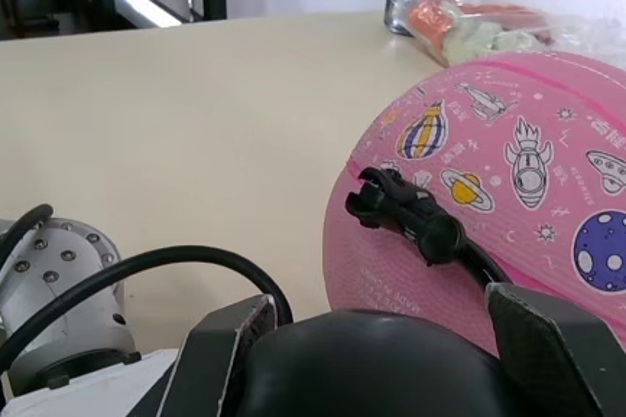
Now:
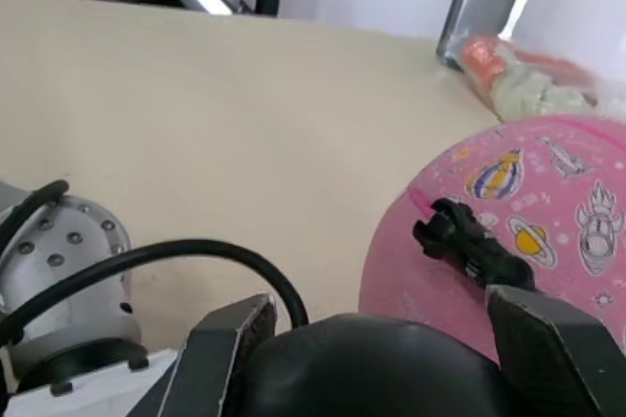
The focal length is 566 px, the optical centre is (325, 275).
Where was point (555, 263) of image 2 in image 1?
[493, 206]
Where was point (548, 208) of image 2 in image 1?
[477, 154]
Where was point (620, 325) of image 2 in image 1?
[567, 253]
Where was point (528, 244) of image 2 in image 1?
[464, 193]
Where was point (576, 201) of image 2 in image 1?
[502, 141]
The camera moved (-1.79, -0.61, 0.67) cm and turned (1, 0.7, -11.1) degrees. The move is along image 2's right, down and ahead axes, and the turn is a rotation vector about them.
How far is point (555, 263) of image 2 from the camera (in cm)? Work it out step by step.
Same point in image 1: (493, 206)
Lens distortion: small
Corrected for the turn = (493, 206) rotated by (-1, -0.7, 11.1) degrees = (494, 249)
Shift in x = 494 - 555 = -61 px
Pixels from centre = 494 - 325 = 169 px
Depth = (focal length * move right - pixels from centre * move ahead) / shift = (566 * (-1.79) - 169 * 0.67) / (-61) = (-1013.14 - 113.23) / (-61) = -1126.37 / (-61) = 18.5 cm
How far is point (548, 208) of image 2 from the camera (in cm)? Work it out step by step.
Same point in image 1: (477, 154)
Lens distortion: small
Corrected for the turn = (477, 154) rotated by (-1, -0.7, 11.1) degrees = (489, 195)
Shift in x = 489 - 548 = -59 px
Pixels from centre = 489 - 325 = 164 px
Depth = (focal length * move right - pixels from centre * move ahead) / shift = (566 * (-1.79) - 164 * 0.67) / (-59) = (-1013.14 - 109.88) / (-59) = -1123.02 / (-59) = 19.0 cm
